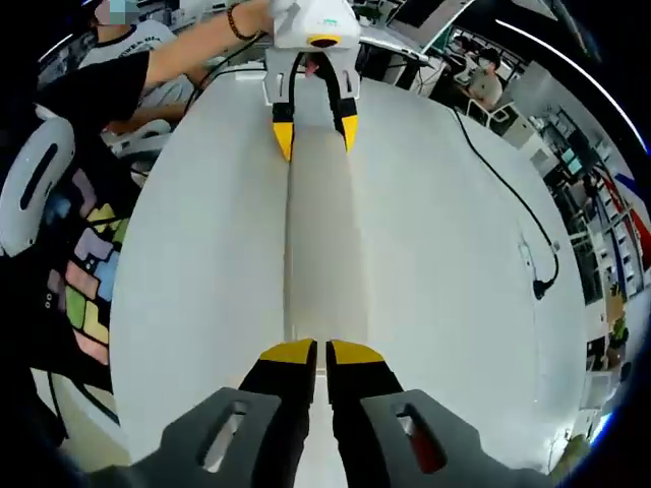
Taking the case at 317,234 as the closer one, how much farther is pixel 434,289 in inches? 1.3
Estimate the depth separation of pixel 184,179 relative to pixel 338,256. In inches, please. 2.0
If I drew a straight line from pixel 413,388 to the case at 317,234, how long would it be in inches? 6.4
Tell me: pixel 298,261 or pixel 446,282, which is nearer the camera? pixel 298,261
